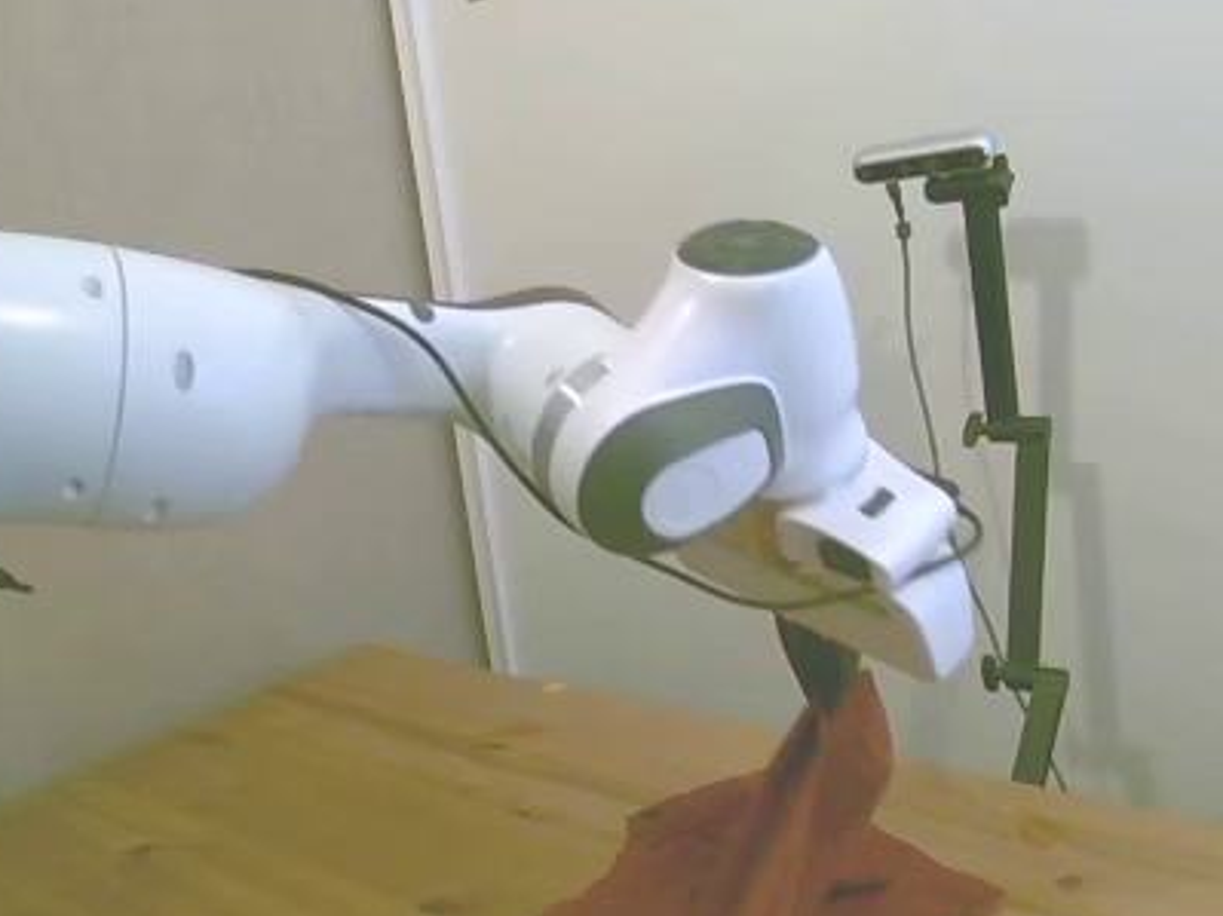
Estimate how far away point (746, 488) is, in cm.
58.1
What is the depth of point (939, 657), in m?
0.64
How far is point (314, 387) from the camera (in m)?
0.50
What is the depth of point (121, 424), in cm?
43.5
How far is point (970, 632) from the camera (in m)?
0.65
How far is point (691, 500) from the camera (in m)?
0.57
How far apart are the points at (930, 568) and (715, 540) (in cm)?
14.5
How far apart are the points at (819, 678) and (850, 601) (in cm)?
10.5
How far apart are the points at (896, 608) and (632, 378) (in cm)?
19.1
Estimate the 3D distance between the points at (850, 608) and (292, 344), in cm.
35.5
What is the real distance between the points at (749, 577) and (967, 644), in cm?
13.4
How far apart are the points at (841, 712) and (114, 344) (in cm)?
51.5
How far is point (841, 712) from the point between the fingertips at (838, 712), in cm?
2.1
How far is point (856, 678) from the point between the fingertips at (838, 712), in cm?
3.8
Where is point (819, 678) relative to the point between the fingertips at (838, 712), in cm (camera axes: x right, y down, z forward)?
-1.8, -2.5, -2.5
